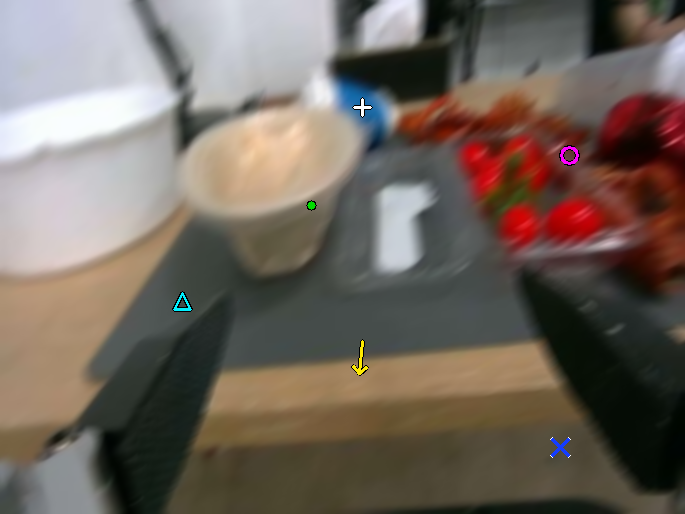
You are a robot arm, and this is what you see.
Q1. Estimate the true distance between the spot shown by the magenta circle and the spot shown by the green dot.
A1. ~9.9 inches

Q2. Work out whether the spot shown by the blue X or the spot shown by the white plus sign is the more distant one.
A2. the spot shown by the blue X

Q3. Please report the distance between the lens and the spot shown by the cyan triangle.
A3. ~10.8 inches

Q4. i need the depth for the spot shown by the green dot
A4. ~8.6 inches

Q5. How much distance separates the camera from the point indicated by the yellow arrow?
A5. ~8.0 inches

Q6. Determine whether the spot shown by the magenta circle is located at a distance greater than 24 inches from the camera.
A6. nope

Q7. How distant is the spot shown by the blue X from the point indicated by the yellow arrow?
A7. ~43.9 inches

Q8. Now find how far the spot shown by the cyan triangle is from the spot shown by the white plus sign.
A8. ~11.3 inches

